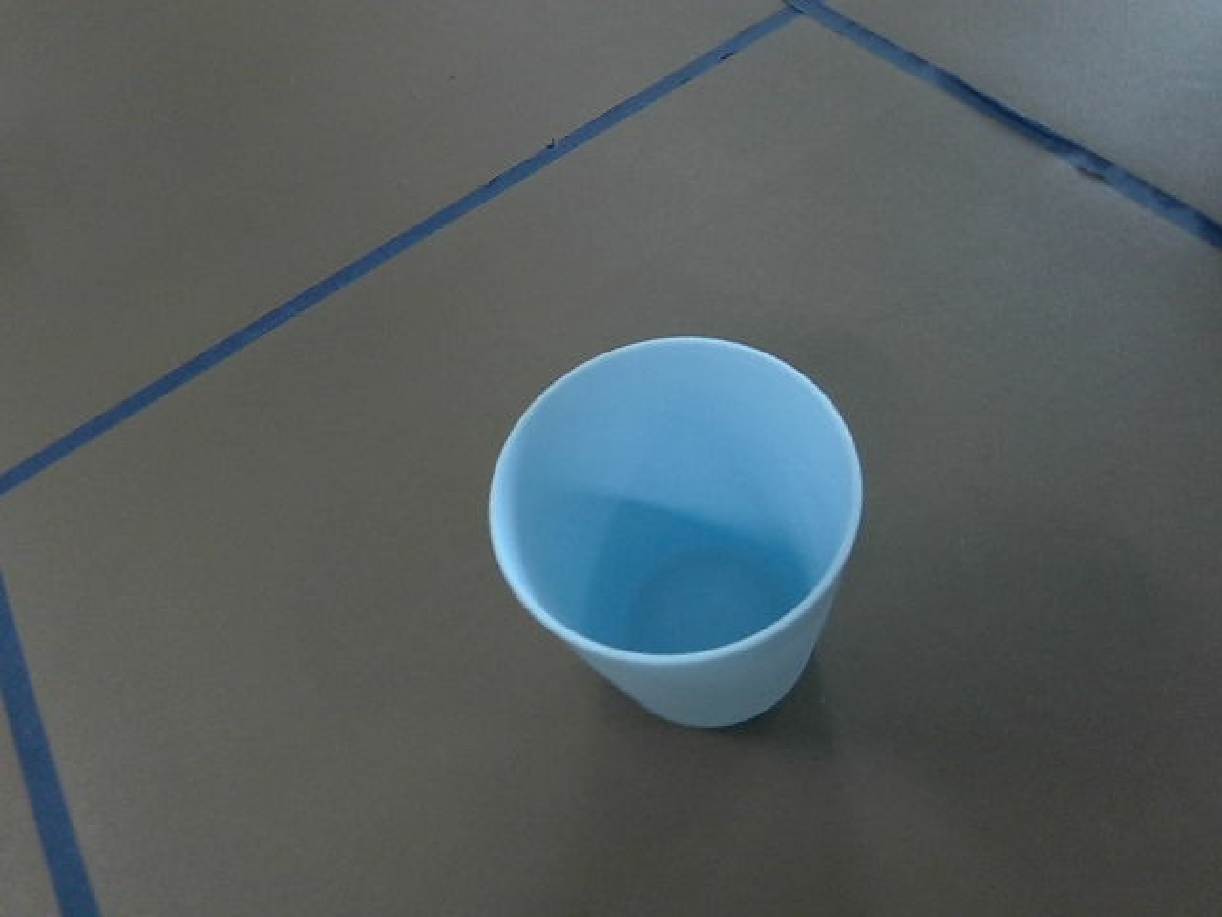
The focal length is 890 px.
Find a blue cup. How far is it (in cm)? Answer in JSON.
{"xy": [676, 497], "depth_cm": 24.2}
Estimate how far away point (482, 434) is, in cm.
30.4
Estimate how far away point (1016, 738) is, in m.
0.223
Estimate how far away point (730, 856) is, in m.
0.221
